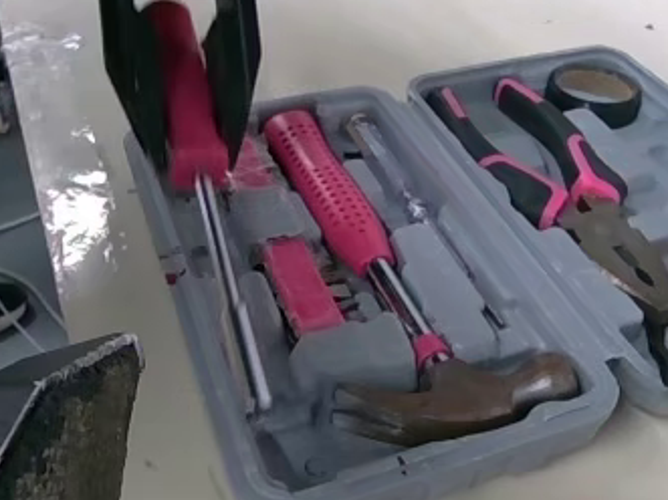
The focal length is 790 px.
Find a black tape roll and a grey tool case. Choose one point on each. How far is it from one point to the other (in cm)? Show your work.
Black tape roll: at (600, 89), depth ≈ 36.3 cm
Grey tool case: at (505, 289), depth ≈ 27.0 cm
Difference across the image ≈ 11.5 cm
Depth difference = 36.3 - 27.0 = 9.3 cm
Straight-line distance = √(difference across the image² + depth difference²) = √(11.5² + 9.3²) = 14.8 cm
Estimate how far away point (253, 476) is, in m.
0.213
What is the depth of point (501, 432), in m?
0.225
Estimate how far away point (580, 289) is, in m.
0.265
